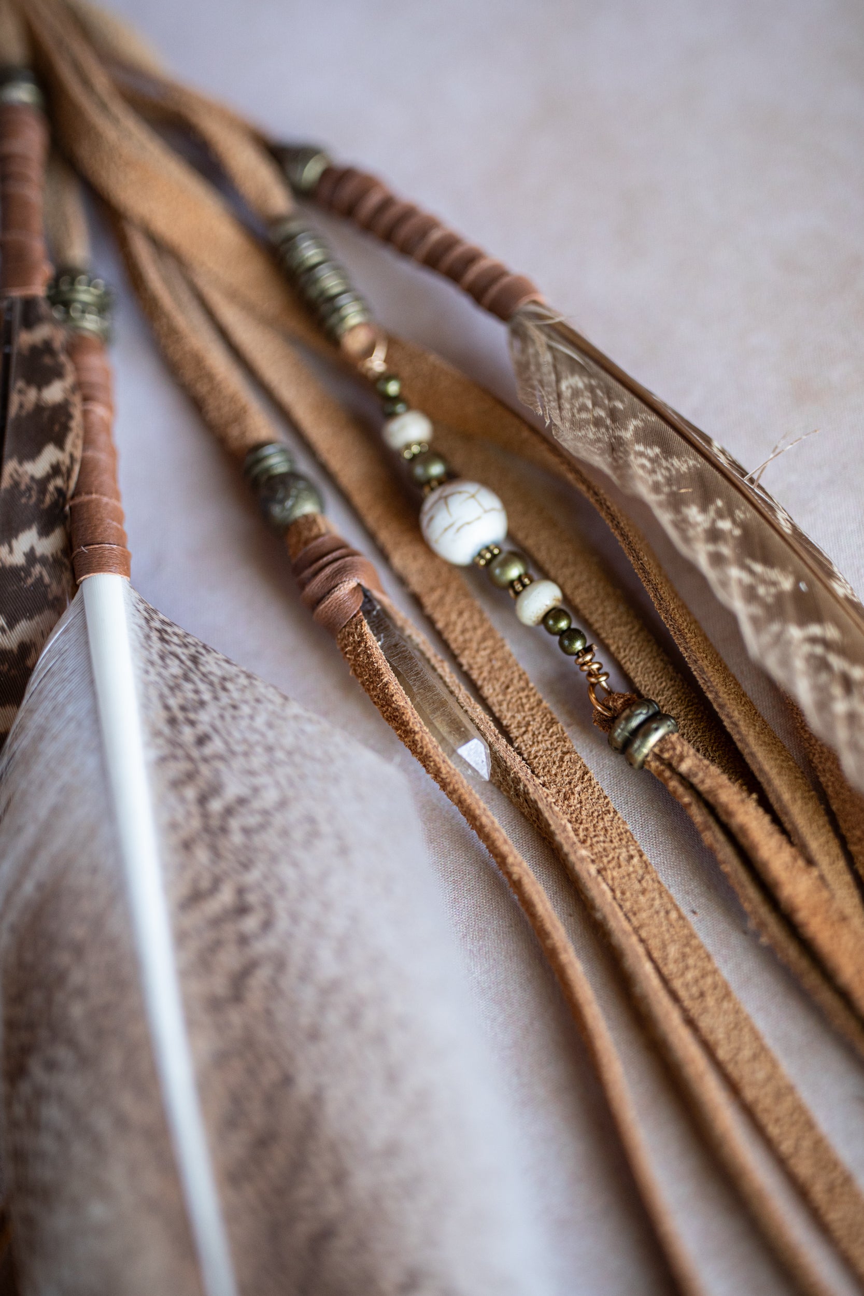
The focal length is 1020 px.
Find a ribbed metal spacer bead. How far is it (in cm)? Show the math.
Position in the image: (319, 278)
Edges: (280, 221), (353, 327)
Span in the image = √((353 - 280)² + (327 - 221)²) = 129 px
Actual span ≈ 1.7 cm
Depth = focal length · actual span / span in the image = 1020 · 1.7 / 129 = 13.4 cm
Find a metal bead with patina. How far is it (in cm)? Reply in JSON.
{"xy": [280, 486], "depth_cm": 12.3}
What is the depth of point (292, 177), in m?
0.145
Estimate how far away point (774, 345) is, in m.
0.130
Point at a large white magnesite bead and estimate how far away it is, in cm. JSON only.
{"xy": [461, 521], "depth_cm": 11.8}
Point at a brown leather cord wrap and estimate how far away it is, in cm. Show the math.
Position in the image: (97, 470)
Edges: (89, 336), (100, 572)
Span in the image = √((100 - 89)² + (572 - 336)²) = 236 px
Actual span ≈ 2.7 cm
Depth = focal length · actual span / span in the image = 1020 · 2.7 / 236 = 11.7 cm
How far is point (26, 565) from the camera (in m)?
0.116
